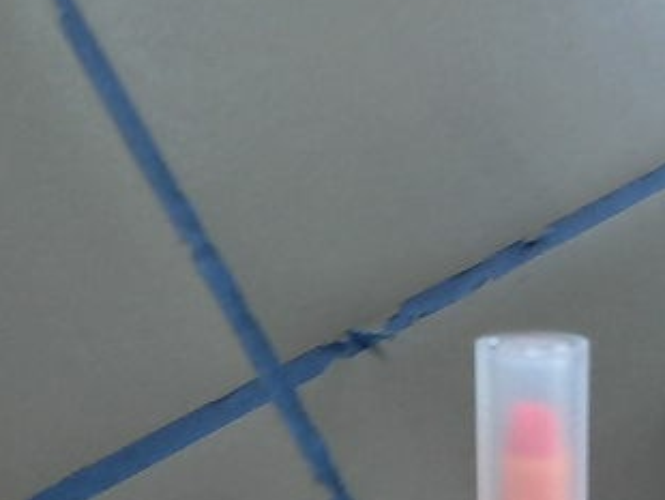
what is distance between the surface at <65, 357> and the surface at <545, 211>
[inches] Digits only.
8.1

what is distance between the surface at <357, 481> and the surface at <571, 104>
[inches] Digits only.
8.0

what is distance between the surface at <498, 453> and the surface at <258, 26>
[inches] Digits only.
12.4

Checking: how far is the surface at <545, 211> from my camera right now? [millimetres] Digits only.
432

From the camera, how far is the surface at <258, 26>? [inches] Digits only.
16.7

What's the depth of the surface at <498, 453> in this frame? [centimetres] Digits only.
13.9

